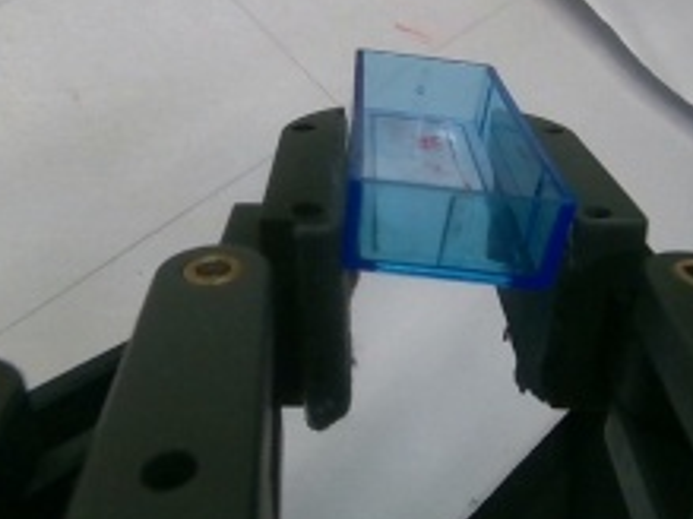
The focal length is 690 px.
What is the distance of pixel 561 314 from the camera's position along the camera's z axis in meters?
0.090

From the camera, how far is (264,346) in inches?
2.70

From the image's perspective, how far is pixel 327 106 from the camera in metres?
0.211

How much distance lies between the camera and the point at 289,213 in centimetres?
8.8

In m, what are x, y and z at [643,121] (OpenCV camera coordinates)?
(0.100, -0.046, 0.225)

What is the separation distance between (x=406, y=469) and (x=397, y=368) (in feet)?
0.083

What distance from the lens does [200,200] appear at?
19.2 cm

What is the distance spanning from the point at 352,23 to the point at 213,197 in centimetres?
7.9

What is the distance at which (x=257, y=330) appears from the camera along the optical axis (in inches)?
2.77

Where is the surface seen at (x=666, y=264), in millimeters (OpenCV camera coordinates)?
(38, 1, 81)

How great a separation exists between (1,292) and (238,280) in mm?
120

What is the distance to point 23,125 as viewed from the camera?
193 millimetres

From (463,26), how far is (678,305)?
179 millimetres

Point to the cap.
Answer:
[447, 178]

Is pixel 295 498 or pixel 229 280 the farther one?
pixel 295 498

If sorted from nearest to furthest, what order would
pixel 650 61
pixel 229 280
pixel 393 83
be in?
pixel 229 280, pixel 393 83, pixel 650 61

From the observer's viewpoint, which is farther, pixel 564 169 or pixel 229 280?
pixel 564 169

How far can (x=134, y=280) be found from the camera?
0.180 meters
